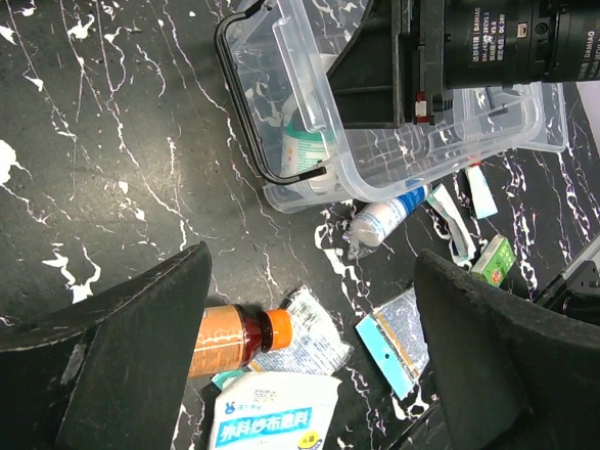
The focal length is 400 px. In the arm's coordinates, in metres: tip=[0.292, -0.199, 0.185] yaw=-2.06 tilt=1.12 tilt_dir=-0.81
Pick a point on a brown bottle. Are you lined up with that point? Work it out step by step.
Brown bottle: pixel (232, 336)
Where the gripper would land if lowered straight down: (188, 263)
Offset right in the picture ≈ 0.019 m
Offset up in the picture ≈ -0.048 m
Picture right, in the arm's axes = (cos(yaw), sin(yaw)) = (cos(-2.06), sin(-2.06)) = (-0.470, -0.883)
Picture up, in the arm's axes = (-sin(yaw), cos(yaw)) = (0.883, -0.470)
Move = offset right · picture right + offset up · picture up = 0.019 · (-0.470, -0.883) + (-0.048) · (0.883, -0.470) = (-0.051, 0.006) m
Goal = tip + move = (0.292, -0.199) + (-0.051, 0.006) = (0.241, -0.193) m
Distance to move = √((-0.051)² + 0.006²) = 0.051 m
Lined up (within 0.02 m)? 0.051 ≥ 0.02, so no
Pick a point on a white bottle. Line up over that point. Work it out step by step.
White bottle: pixel (379, 219)
Where the gripper would land if lowered straight down: (188, 263)
Offset right in the picture ≈ 0.153 m
Offset up in the picture ≈ 0.038 m
Picture right, in the arm's axes = (cos(yaw), sin(yaw)) = (cos(-2.06), sin(-2.06)) = (-0.470, -0.883)
Picture up, in the arm's axes = (-sin(yaw), cos(yaw)) = (0.883, -0.470)
Move = offset right · picture right + offset up · picture up = 0.153 · (-0.470, -0.883) + 0.038 · (0.883, -0.470) = (-0.038, -0.153) m
Goal = tip + move = (0.292, -0.199) + (-0.038, -0.153) = (0.254, -0.352) m
Distance to move = √((-0.038)² + (-0.153)²) = 0.158 m
Lined up already (within 0.02 m)? 0.158 ≥ 0.02, so no
